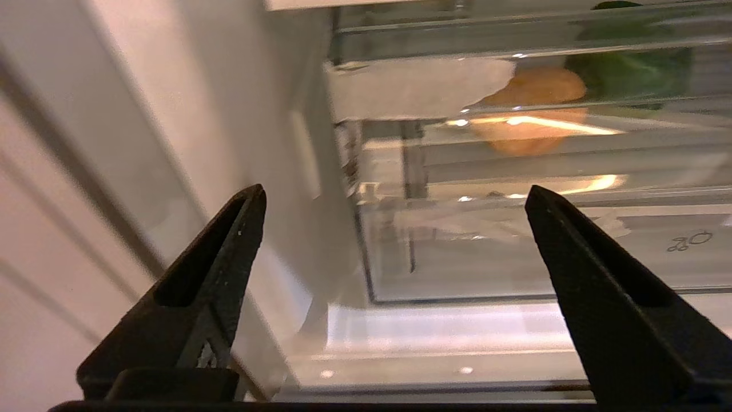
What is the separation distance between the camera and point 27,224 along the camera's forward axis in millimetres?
171

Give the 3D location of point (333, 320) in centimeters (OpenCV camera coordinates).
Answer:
(-2.0, 6.5, 21.0)

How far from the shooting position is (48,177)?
15.3 cm

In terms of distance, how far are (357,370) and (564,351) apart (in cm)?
12.2

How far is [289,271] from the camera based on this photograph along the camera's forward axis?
0.619ft

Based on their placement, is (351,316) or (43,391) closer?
(351,316)

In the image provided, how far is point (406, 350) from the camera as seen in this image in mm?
216

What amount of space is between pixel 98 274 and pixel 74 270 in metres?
0.012

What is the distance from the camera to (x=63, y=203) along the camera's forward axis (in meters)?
0.163

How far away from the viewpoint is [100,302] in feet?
0.719

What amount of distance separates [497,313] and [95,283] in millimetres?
227

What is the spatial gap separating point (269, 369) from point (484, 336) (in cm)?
13.1

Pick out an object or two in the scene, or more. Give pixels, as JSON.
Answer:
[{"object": "fridge drawer", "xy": [514, 246]}]

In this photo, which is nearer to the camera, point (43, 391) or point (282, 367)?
point (282, 367)

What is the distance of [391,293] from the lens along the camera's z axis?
0.212 m

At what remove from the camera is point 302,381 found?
0.749ft

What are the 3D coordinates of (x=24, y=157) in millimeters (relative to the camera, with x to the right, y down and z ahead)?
(-136, -19, 145)

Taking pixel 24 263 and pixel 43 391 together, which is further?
pixel 43 391
